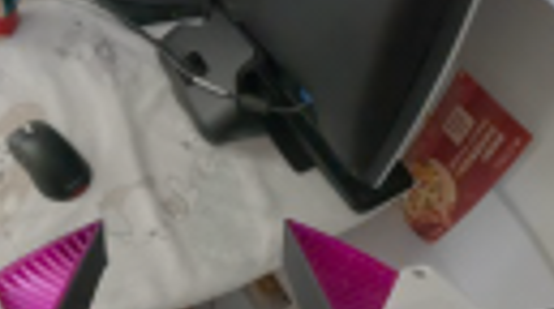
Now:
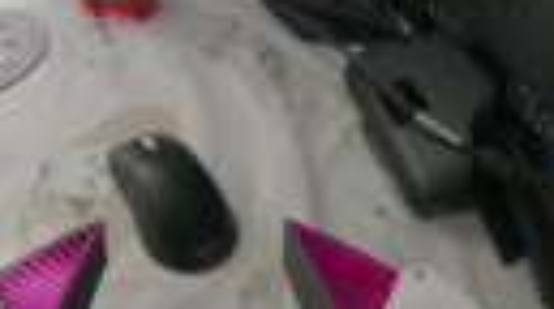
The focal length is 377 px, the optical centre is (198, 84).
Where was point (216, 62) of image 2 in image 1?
[65, 59]
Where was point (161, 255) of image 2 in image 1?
[49, 193]
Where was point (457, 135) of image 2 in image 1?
[223, 88]
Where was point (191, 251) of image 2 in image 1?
[64, 186]
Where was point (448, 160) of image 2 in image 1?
[221, 105]
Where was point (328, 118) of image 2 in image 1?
[147, 85]
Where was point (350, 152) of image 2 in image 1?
[162, 107]
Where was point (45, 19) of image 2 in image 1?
out of view
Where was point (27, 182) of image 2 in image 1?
out of view
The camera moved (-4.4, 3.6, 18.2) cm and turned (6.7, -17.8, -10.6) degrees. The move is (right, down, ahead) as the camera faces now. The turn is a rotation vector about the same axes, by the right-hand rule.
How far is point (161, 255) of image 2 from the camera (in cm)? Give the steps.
Match in image 1: (49, 193)
Lens distortion: too large to triangulate
Estimated depth ≈ 23.1 cm
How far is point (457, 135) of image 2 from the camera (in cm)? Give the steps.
Match in image 1: (223, 88)
Lens distortion: too large to triangulate
Estimated depth ≈ 25.6 cm
